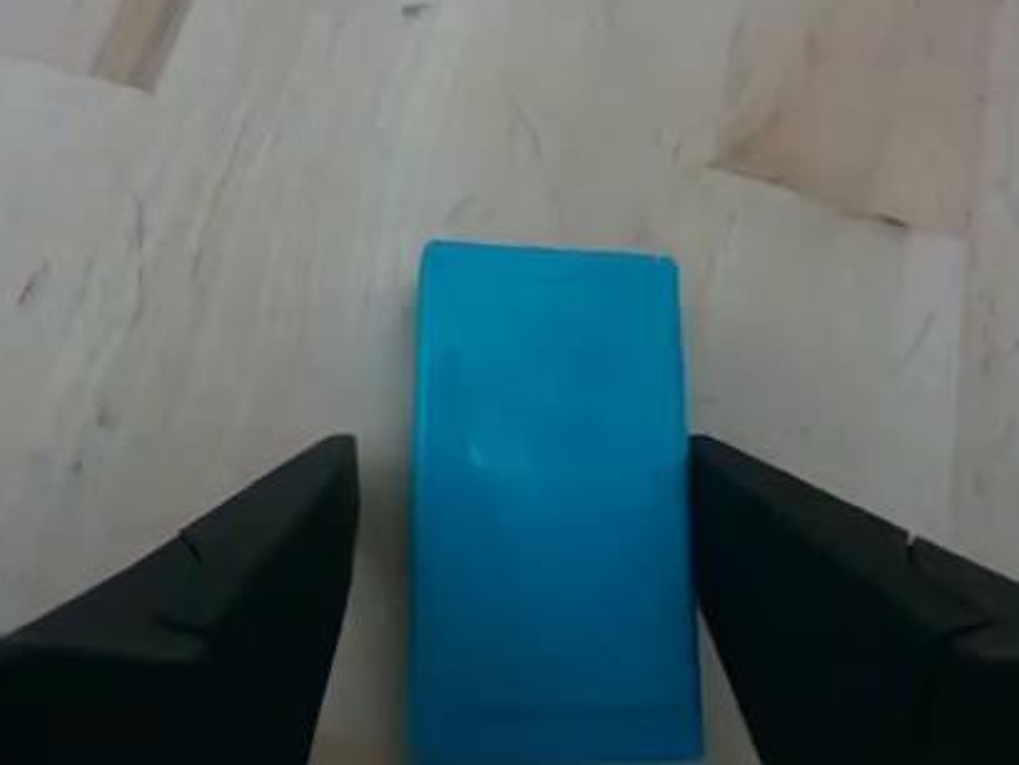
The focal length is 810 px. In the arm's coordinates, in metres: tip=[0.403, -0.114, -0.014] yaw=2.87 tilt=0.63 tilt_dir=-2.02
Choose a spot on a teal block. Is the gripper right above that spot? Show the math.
Teal block: pixel (546, 489)
Spot straight below the gripper: (522, 465)
Error right in the image ≈ 0.000 m
Error up in the image ≈ -0.004 m
Image right, in the arm's axes = (cos(yaw), sin(yaw)) = (cos(2.87), sin(2.87)) = (-0.963, 0.268)
Image up, in the arm's axes = (-sin(yaw), cos(yaw)) = (-0.268, -0.963)
Move = error right × image right + error up × image up = 0.000 × (-0.963, 0.268) + (-0.004) × (-0.268, -0.963) = (0.001, 0.004) m
Goal = tip + move = (0.403, -0.114) + (0.001, 0.004) = (0.404, -0.110) m
Distance to move = √(0.001² + 0.004²) = 0.004 m
Lined up (within 0.02 m)? 0.004 < 0.02, so yes
